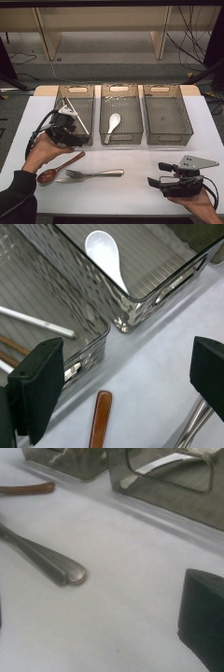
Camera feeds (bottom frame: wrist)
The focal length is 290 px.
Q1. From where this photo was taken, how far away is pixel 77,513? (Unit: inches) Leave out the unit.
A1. 11.9

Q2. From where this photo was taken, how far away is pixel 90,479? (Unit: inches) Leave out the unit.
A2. 13.6

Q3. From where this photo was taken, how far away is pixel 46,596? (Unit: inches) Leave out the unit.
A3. 8.9

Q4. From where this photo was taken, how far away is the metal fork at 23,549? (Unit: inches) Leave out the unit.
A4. 10.5

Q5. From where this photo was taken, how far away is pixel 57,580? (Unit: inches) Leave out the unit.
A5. 9.2

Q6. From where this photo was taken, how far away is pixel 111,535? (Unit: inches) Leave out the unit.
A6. 10.6

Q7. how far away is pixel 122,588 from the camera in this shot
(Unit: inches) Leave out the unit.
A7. 8.8

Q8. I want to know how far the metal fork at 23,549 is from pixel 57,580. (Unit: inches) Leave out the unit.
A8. 2.3

